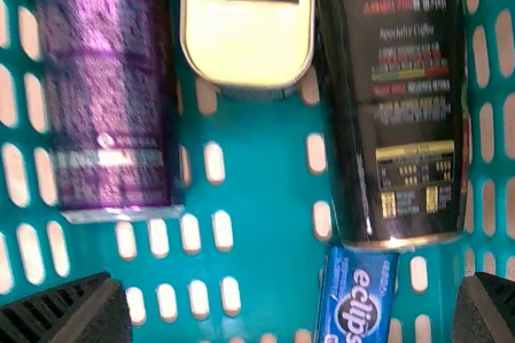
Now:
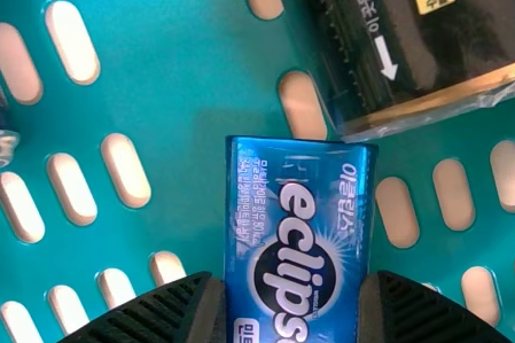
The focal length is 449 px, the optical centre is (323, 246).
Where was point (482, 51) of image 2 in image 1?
[402, 231]
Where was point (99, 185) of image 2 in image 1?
[204, 234]
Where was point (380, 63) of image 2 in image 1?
[366, 225]
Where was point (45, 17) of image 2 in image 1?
[202, 147]
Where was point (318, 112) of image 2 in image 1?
[328, 223]
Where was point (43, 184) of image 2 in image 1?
[173, 227]
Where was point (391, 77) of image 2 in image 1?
[369, 231]
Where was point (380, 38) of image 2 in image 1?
[367, 217]
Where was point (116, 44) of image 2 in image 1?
[235, 167]
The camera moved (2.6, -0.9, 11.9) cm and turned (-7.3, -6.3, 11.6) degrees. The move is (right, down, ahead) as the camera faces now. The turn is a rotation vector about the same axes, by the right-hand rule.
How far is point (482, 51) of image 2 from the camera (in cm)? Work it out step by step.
In image 1: (402, 231)
Lens distortion: small
With the camera's turn undone = (402, 231) rotated by (7.3, 6.3, -11.6) degrees = (445, 151)
Parallax in y = 151 - 51 = 100 px
Pixels from centre = 151 - 246 = -95 px
Depth = (focal length * move down - pixels from centre * move ahead) / parallax = (449 * (-0.9) - (-95) * 11.9) / 100 = (-404.1 - (-1130.5)) / 100 = 726.4 / 100 = 7.3 cm
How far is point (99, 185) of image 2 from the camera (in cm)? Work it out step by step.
In image 1: (204, 234)
Lens distortion: small
With the camera's turn undone = (204, 234) rotated by (7.3, 6.3, -11.6) degrees = (249, 197)
Parallax in x = 249 - 99 = 150 px
Pixels from centre = 249 - 323 = -74 px
Depth = (focal length * move right - pixels from centre * move ahead) / parallax = (449 * 2.6 - (-74) * 11.9) / 150 = (1167.4 - (-880.6)) / 150 = 2048 / 150 = 13.7 cm
